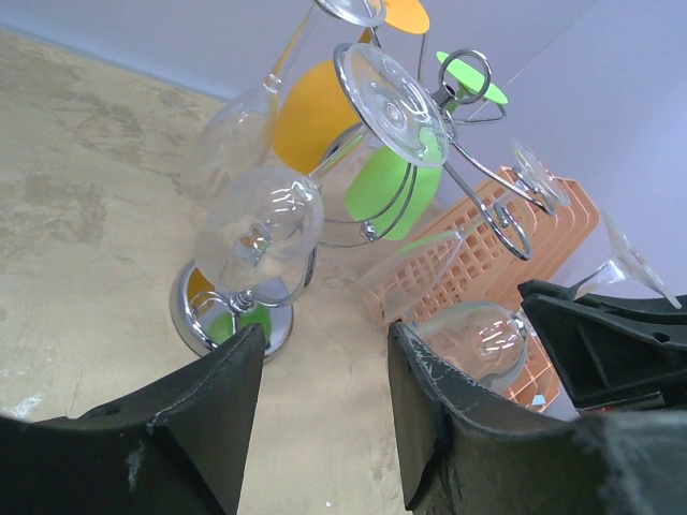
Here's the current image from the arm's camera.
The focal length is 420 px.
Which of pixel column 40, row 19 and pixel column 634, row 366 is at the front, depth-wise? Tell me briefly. Closer: pixel column 634, row 366
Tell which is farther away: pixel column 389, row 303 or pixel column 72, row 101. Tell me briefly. Farther: pixel column 389, row 303
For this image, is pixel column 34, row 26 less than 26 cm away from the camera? no
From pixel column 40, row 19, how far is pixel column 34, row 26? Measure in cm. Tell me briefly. 1.1 cm or so.
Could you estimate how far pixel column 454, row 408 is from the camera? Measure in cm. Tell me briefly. It's 7.5 cm away.
